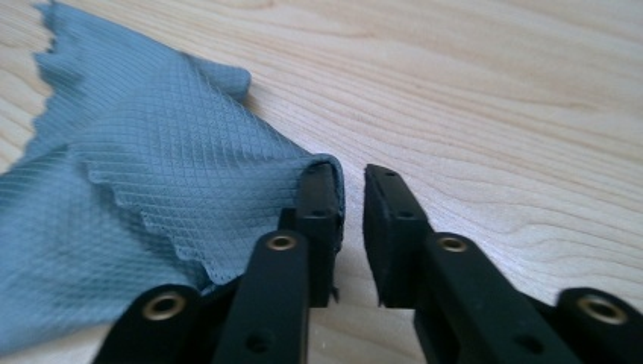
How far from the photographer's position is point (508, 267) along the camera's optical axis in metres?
0.12

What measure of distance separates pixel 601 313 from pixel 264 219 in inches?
3.08

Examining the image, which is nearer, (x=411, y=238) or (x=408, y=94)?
(x=411, y=238)

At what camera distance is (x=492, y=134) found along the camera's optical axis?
151mm

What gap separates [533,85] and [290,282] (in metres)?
0.17

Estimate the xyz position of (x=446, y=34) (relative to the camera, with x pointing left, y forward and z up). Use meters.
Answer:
(-0.069, 0.180, 0.081)

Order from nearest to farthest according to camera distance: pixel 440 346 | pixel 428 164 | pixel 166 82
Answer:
pixel 440 346 < pixel 166 82 < pixel 428 164

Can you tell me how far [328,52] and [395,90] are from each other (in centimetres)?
4.3

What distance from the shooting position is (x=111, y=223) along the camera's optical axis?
0.10 m

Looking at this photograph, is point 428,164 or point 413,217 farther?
point 428,164

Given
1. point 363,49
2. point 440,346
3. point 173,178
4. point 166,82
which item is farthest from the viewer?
point 363,49

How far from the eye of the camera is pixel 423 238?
0.07 m

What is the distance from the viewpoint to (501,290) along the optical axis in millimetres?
57

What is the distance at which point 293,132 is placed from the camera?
0.16 meters

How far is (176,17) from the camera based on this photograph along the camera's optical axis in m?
0.20

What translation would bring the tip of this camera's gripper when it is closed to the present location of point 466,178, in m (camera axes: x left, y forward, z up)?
(-0.054, 0.030, 0.008)

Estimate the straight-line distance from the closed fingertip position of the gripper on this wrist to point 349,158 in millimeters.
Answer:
41

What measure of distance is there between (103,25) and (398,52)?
0.16m

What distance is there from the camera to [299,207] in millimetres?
79

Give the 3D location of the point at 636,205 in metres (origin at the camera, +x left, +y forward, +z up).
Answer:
(-0.129, 0.134, -0.010)

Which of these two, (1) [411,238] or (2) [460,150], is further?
(2) [460,150]

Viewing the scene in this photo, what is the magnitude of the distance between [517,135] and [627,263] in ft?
0.21

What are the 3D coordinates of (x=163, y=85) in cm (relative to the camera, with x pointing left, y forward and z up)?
(5.8, 12.0, 3.5)

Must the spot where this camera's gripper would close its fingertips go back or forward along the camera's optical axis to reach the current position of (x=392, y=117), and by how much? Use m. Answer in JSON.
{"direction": "forward", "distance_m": 0.045}

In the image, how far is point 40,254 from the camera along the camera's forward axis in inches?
3.58

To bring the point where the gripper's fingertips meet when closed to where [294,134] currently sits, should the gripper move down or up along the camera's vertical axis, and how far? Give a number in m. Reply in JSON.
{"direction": "up", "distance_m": 0.029}
